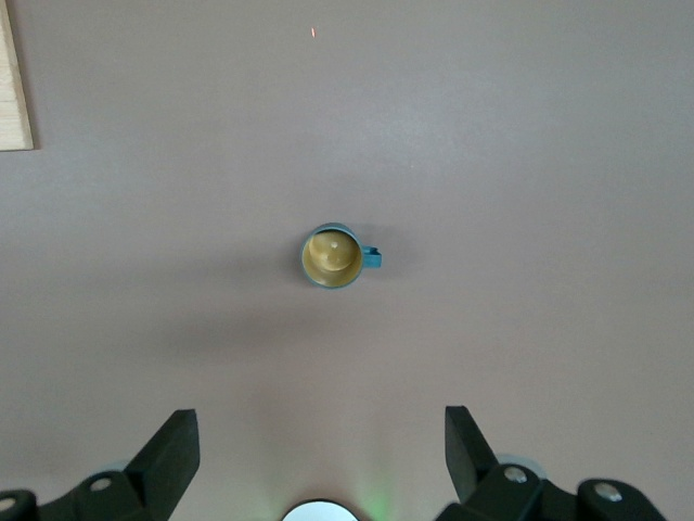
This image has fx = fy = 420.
**Judging by the image, how wide do you think the cup at (333, 255) is? In meters, please.**
Approximately 0.088 meters

**Estimate how far the cup at (333, 255) lies from the handle at (372, 257) in the physical scene. In meters, please.**
Approximately 0.058 meters

